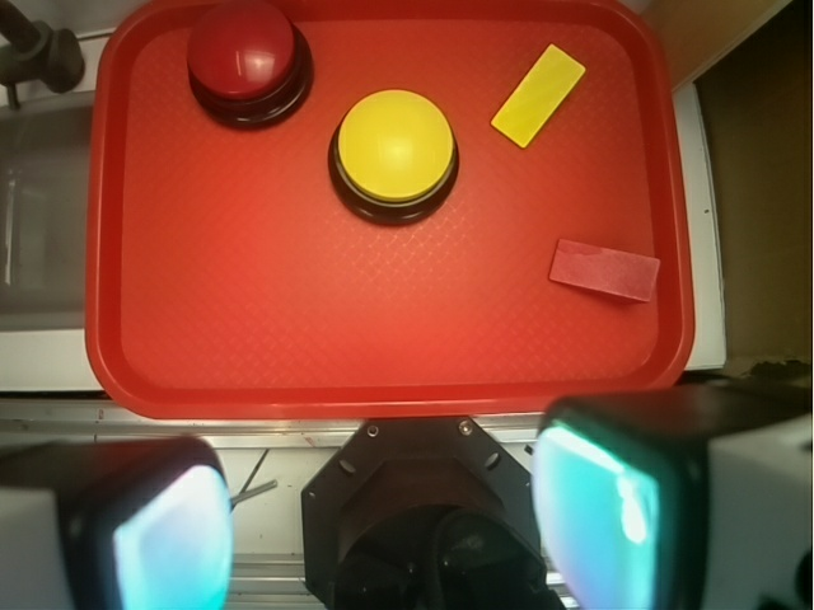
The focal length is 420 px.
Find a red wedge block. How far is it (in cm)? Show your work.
Pixel: (603, 271)
Opposite edges: (552, 260), (655, 281)
Size in pixels = sqrt((655 - 552)**2 + (281 - 260)**2) = 105 px
Actual size ~ 6.8 cm
Distance from the camera = focal length * actual size / size in pixels = 420 * 6.8 / 105 = 27.2 cm
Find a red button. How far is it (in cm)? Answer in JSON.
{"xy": [243, 50], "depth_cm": 26.7}
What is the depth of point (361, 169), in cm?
25.8
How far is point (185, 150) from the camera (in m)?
0.30
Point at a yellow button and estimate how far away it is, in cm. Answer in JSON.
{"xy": [396, 145], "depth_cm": 25.8}
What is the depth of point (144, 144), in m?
0.30
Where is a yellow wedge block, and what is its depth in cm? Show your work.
Pixel: (538, 97)
Opposite edges: (507, 136), (569, 55)
Size in pixels = sqrt((569 - 507)**2 + (136 - 55)**2) = 102 px
Actual size ~ 6.8 cm
Distance from the camera = focal length * actual size / size in pixels = 420 * 6.8 / 102 = 28.0 cm
